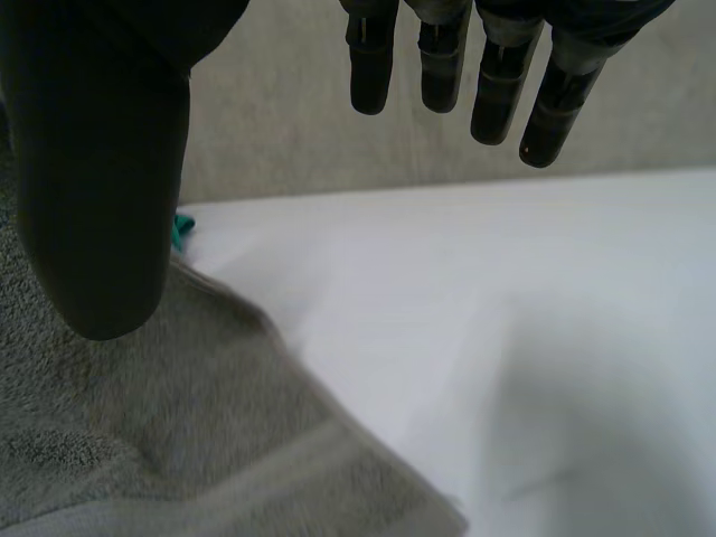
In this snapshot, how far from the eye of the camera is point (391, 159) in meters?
0.714

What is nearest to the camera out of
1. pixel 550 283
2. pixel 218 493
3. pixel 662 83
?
pixel 218 493

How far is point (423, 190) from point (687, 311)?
0.435 metres

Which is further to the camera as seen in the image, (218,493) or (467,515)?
(218,493)

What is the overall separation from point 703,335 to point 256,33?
71.5 centimetres

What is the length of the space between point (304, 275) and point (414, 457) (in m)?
0.266

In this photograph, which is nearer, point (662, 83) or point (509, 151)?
point (662, 83)

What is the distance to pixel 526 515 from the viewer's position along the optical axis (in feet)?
0.633

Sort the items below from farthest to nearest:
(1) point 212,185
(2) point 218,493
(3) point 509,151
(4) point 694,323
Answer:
(1) point 212,185, (3) point 509,151, (4) point 694,323, (2) point 218,493

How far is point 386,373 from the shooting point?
299 mm

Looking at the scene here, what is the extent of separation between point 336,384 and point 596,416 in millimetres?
156

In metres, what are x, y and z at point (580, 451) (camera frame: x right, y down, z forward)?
(0.111, 0.092, 0.216)

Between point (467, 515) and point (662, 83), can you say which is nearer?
point (467, 515)

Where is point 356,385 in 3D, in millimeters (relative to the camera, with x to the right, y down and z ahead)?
(1, 80, 293)

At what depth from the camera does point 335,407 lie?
0.278 metres

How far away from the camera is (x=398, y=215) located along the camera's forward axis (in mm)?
592

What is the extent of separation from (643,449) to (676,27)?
1.663 feet

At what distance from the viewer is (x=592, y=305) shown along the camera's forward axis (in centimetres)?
32.0

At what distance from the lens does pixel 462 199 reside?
60.9cm

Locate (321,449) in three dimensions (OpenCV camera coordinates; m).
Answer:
(-0.018, 0.105, 0.250)

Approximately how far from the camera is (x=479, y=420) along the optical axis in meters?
0.246

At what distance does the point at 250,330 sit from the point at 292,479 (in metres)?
0.159

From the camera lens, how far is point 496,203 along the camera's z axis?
1.858 ft
